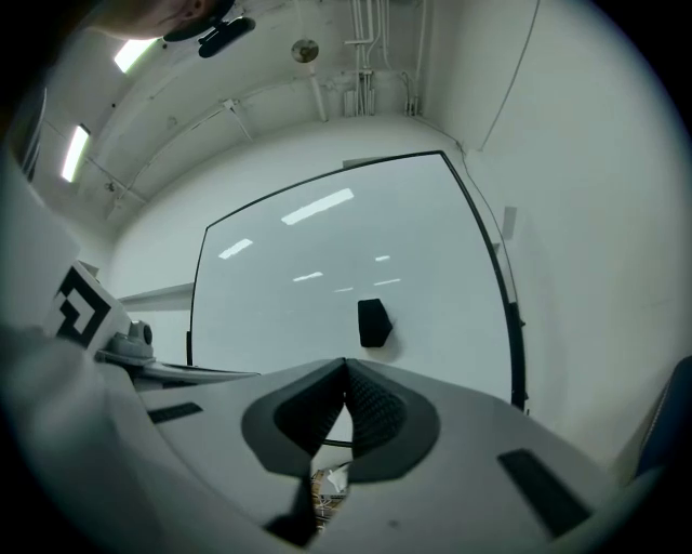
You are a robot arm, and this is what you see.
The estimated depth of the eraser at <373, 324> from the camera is 35 centimetres.
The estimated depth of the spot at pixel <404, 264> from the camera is 40 centimetres.
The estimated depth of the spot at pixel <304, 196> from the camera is 55 centimetres.
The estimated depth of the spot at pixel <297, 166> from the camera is 104 centimetres.
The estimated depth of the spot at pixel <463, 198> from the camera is 41 centimetres.
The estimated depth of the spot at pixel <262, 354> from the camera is 44 centimetres.
